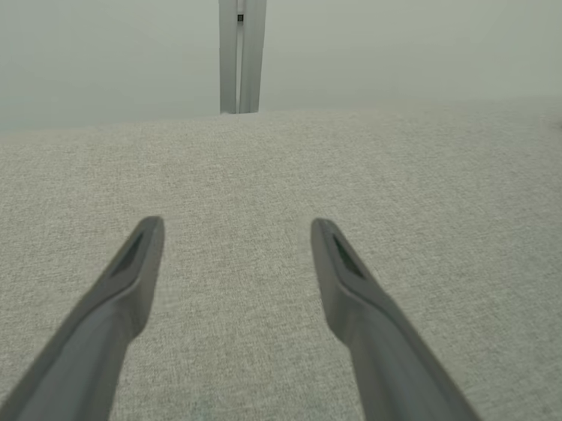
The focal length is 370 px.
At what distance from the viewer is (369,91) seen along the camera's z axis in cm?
79.2

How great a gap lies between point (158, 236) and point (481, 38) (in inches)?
35.78

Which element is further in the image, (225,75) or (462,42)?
(462,42)

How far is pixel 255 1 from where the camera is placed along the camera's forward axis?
615mm

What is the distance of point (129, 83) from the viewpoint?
2.052ft

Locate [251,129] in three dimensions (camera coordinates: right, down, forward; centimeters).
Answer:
(-3.0, -8.4, 37.3)

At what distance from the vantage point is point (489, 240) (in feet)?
0.84

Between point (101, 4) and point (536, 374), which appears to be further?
point (101, 4)

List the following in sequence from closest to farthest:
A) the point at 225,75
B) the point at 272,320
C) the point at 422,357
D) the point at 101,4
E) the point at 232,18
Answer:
the point at 422,357 → the point at 272,320 → the point at 101,4 → the point at 232,18 → the point at 225,75

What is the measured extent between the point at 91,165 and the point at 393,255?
0.779 ft

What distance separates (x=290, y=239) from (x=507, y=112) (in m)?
0.38

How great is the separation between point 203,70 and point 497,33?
611 millimetres

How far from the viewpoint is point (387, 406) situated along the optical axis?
2.64 inches

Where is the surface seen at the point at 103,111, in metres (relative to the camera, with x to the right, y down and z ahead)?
(-0.330, -0.186, 0.640)

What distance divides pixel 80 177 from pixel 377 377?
0.27 m

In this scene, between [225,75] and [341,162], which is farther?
[225,75]

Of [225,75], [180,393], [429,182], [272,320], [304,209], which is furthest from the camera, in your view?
[225,75]

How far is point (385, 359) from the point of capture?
72 millimetres

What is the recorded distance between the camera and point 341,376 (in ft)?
0.56

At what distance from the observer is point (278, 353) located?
0.17 m

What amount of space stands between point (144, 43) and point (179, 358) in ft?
1.94

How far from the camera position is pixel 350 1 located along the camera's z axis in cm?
66.5

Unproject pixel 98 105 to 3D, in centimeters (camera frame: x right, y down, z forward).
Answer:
(-33.4, -19.5, 63.1)
